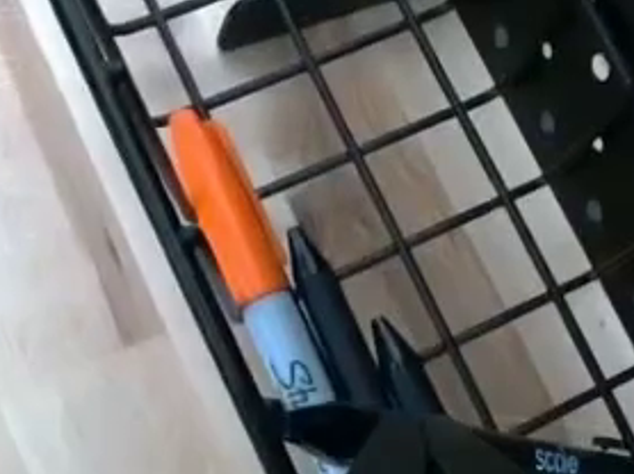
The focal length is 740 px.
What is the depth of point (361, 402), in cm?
15.9
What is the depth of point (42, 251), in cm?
18.8
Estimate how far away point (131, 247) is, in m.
0.193
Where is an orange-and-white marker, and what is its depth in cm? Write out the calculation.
Location: (220, 192)
Endpoints: (221, 270), (280, 244)
Apparent size = √((280 − 221)² + (270 − 244)²) = 64 px
Actual size ≈ 1.5 cm
Distance = focal length × actual size / apparent size = 740 × 1.5 / 64 = 17.3 cm
